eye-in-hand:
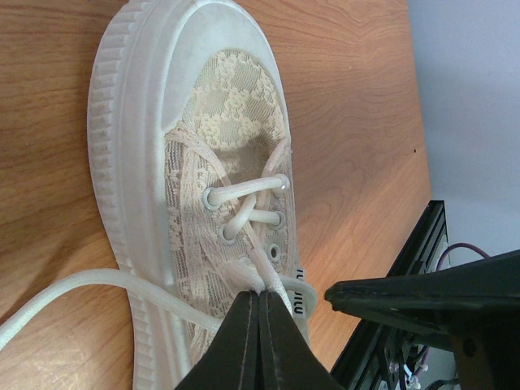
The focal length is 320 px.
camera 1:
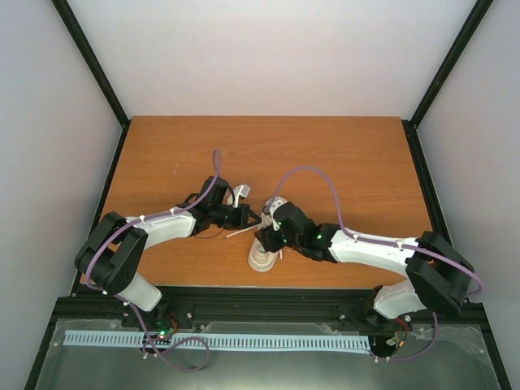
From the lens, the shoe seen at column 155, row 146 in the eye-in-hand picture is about 110 mm away.
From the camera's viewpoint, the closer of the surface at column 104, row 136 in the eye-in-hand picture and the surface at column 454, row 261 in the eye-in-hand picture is the surface at column 104, row 136 in the eye-in-hand picture.
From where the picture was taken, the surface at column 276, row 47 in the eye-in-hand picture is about 238 mm away.
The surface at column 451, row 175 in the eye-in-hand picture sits 618 mm from the camera.
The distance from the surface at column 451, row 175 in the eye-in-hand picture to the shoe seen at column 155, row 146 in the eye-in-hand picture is 657 mm.
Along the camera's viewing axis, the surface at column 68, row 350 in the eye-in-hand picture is 125 mm out.
